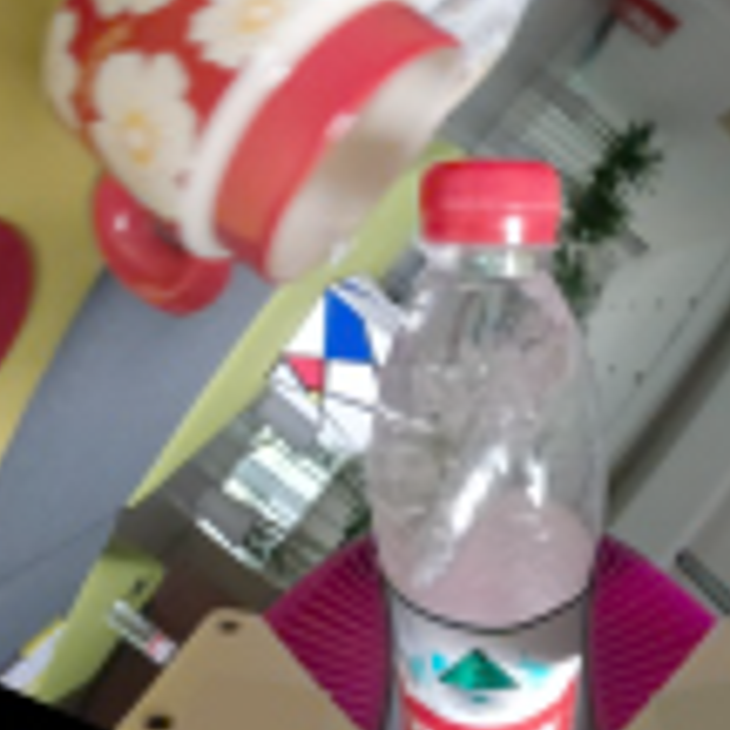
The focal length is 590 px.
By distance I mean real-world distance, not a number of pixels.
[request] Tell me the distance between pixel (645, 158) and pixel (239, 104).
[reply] Looks like 662.9 cm.
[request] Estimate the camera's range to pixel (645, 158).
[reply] Looks like 559.8 cm.
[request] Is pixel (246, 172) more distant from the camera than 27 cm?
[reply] Nope.
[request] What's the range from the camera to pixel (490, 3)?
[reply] Somewhere near 50.6 cm.
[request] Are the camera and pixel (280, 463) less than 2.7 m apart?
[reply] Nope.
